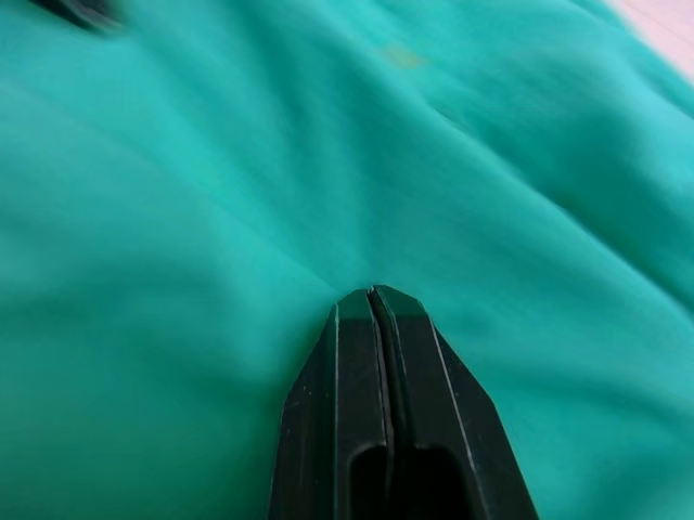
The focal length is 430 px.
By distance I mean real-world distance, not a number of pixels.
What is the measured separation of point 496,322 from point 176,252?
68mm

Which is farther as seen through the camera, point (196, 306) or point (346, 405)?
point (196, 306)

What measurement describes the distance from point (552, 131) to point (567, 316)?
0.158 feet

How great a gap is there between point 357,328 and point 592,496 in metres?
0.057

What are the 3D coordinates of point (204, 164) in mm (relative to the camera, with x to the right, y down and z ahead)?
(-33, -21, 96)

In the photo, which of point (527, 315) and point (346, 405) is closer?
point (346, 405)

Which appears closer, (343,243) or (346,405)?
(346,405)

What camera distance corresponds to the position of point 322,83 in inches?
4.11

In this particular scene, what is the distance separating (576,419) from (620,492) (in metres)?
0.014

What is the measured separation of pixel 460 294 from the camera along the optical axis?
94 millimetres

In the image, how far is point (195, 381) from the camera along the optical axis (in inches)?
3.09

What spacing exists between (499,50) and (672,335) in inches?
3.36

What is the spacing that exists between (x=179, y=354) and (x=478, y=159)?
7.8 centimetres

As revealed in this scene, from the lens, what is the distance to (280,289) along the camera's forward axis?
91 millimetres

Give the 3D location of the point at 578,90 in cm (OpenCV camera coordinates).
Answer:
(6.1, -4.4, 11.0)

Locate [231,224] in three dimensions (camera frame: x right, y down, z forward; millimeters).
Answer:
(-25, -7, 93)

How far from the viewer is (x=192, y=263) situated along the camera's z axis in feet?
0.277

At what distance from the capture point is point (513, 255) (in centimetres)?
9.6

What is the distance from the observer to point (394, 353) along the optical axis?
0.224ft

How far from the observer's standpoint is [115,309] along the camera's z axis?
8.0 centimetres

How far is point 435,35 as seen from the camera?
0.396ft
